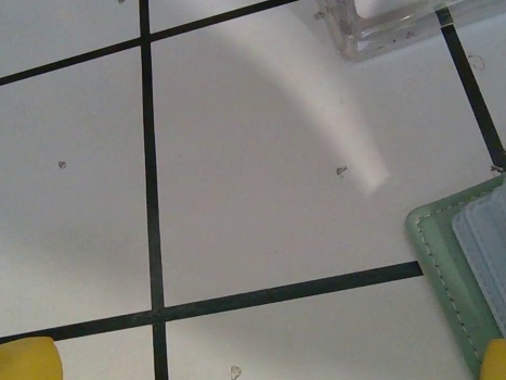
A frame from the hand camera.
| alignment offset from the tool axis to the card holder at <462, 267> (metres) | 0.045 right; 0.014 up |
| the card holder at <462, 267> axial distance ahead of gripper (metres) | 0.015 |
